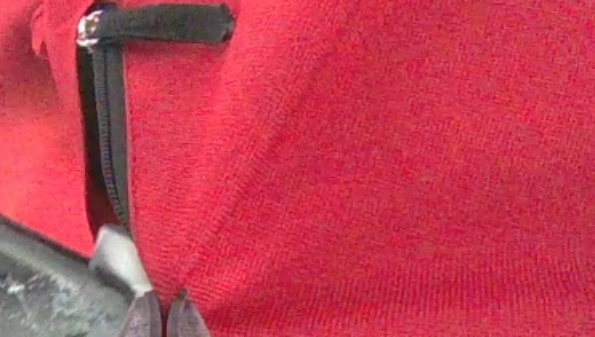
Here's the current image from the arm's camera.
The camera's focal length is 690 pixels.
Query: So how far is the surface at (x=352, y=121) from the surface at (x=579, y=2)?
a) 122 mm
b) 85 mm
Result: b
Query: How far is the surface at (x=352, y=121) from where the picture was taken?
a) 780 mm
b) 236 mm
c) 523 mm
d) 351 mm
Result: b
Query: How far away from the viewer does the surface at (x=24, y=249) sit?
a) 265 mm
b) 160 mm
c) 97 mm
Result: b
